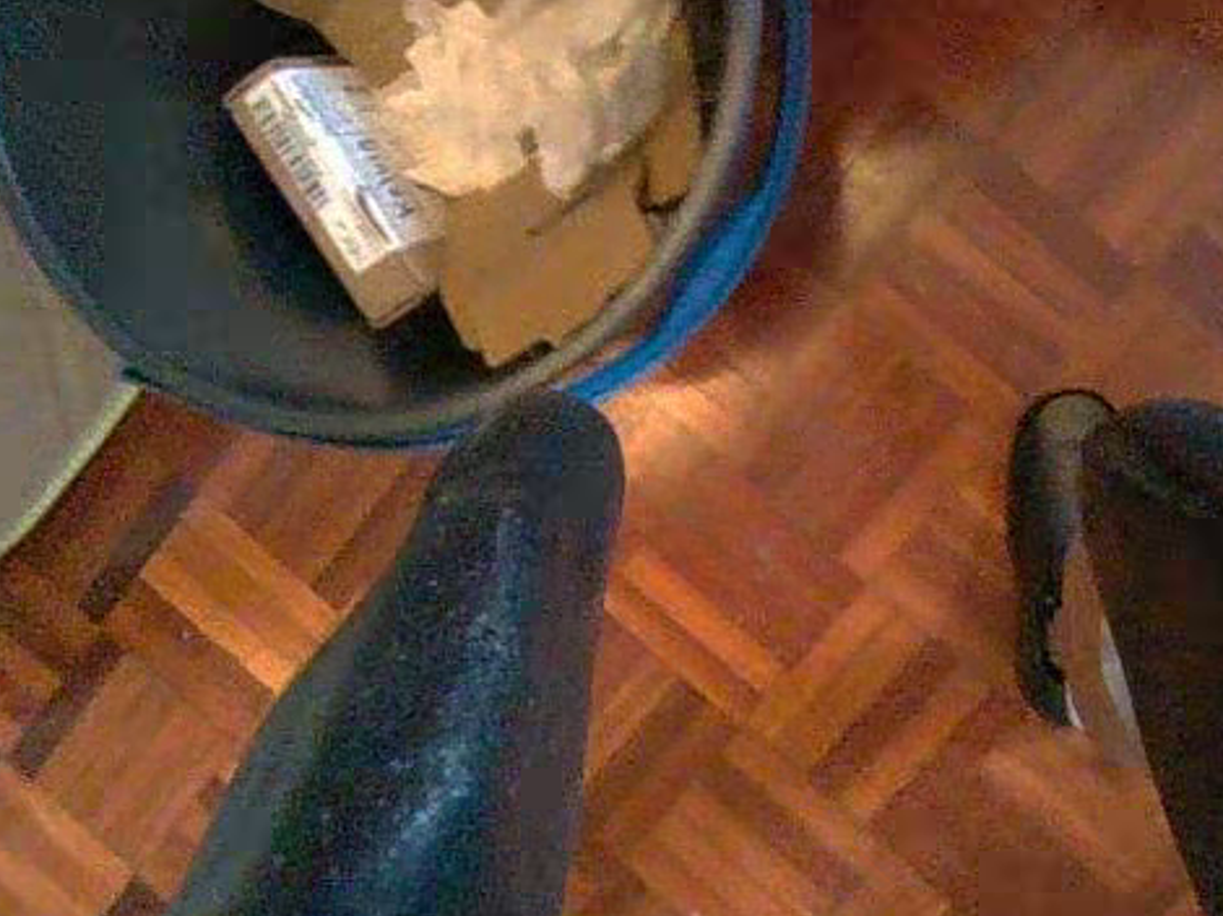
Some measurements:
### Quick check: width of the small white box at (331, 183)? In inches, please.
2.0 inches.

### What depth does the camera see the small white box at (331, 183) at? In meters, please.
0.463 meters.

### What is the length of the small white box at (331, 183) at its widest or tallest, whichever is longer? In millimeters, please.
120 millimeters.

